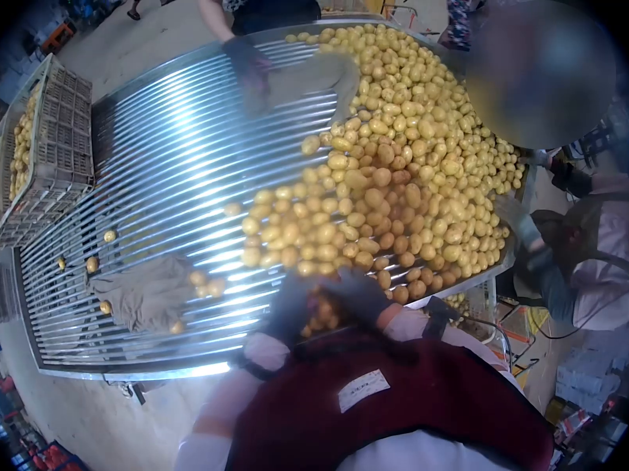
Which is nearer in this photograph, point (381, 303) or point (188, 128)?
point (381, 303)

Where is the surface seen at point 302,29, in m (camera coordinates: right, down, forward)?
(-0.033, -0.721, 0.614)

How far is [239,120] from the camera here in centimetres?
59.4

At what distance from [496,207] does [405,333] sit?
0.503m

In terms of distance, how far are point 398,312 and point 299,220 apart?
287 mm

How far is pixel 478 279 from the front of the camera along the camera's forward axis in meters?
0.526

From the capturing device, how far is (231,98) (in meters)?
0.596

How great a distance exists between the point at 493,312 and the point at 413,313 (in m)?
0.694

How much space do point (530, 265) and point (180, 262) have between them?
3.077 ft

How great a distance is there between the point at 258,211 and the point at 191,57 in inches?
24.40

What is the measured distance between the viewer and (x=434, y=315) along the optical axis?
1.259 feet

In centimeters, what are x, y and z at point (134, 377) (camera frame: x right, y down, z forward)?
(-50.0, 39.5, 44.1)

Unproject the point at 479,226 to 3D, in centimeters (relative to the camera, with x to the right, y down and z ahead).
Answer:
(46.7, -2.9, 56.6)

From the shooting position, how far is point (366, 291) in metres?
0.436

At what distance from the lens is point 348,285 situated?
1.500ft

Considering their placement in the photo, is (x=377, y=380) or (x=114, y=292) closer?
(x=377, y=380)

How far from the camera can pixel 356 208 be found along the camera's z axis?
0.557 metres

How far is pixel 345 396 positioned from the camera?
0.239 metres

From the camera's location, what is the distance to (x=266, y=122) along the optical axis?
0.592 metres

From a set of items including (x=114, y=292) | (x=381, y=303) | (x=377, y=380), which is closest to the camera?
(x=377, y=380)

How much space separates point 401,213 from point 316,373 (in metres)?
0.412

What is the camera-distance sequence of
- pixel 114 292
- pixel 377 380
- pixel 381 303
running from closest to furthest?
pixel 377 380, pixel 381 303, pixel 114 292

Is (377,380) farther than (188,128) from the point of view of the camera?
No
